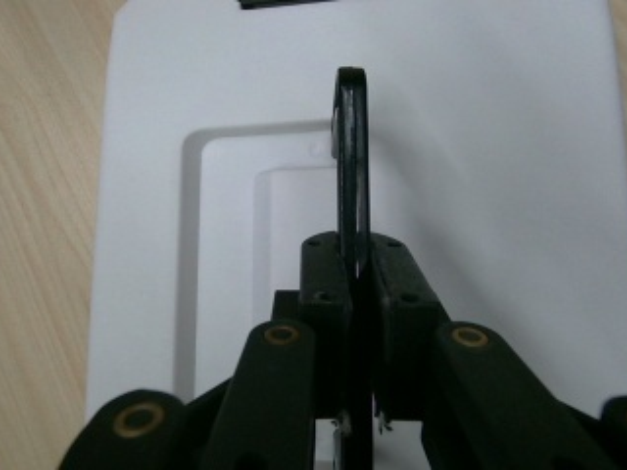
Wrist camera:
What's the extra depth of the point at [28, 228] beyond the point at [255, 120]? Measure in m. A rough figure will do.
about 0.04 m
Are the camera and the lid at [498, 147] separated by more than 0.079 m? True or false?
true
Give the depth of the point at [153, 304] relative to the camera. Measure in m. A rough figure will do.
about 0.14 m
Guess how far the point at [38, 149] is from the lens. Measure in m. A rough figure will do.
about 0.19 m
What's the as-the-crow-flies distance from the lid at [498, 147] to the point at [306, 140]? Measure in m. A rough figure will do.
about 0.06 m
ok so the point at [492, 451] and the point at [306, 140], which one is further away from the camera in this shot
the point at [306, 140]
At what distance from the camera does the point at [302, 59] appear? Measure in m. A rough figure will do.
about 0.15 m
What distance separates the point at [153, 304] from the point at [492, 451]? Measure in m. A rough figure will do.
about 0.12 m
